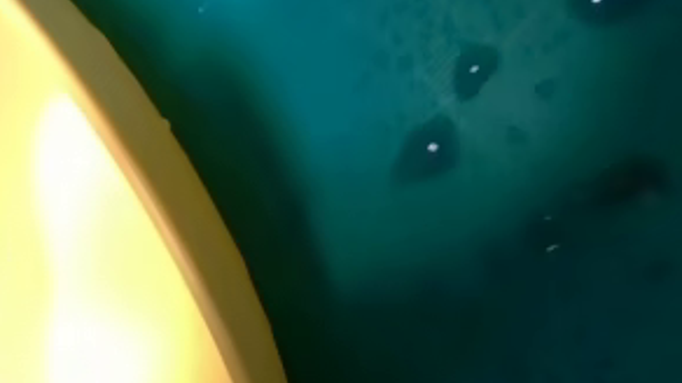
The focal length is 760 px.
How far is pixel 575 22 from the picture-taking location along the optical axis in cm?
7.1

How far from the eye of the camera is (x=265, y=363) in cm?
8.9

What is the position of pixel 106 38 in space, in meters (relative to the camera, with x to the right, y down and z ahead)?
(-0.028, -0.018, 0.089)

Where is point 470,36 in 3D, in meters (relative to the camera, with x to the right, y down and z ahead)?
(0.012, -0.015, 0.074)

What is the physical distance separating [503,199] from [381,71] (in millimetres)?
18

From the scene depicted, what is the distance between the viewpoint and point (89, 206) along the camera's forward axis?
0.314 ft

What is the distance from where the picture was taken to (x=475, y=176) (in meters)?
0.078

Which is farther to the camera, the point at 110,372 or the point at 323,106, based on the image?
the point at 110,372

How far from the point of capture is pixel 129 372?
0.102 meters

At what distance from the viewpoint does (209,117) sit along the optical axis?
0.087 m

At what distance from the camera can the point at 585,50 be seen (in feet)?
0.235

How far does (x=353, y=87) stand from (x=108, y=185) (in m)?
0.035

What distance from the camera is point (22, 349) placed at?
0.108m

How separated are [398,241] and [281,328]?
2.0 centimetres

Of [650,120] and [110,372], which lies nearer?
[650,120]

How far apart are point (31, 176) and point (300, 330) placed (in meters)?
0.041

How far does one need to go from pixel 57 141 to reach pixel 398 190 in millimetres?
44

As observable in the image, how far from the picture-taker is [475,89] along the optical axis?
0.248ft

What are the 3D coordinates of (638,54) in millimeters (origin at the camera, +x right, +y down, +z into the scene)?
(27, -12, 70)
